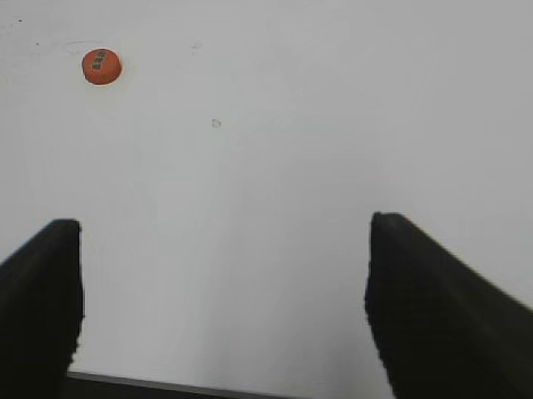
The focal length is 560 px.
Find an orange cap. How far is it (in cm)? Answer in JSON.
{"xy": [100, 62], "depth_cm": 43.0}
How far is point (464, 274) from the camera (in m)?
0.093
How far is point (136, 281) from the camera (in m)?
0.340
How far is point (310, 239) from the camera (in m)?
0.357
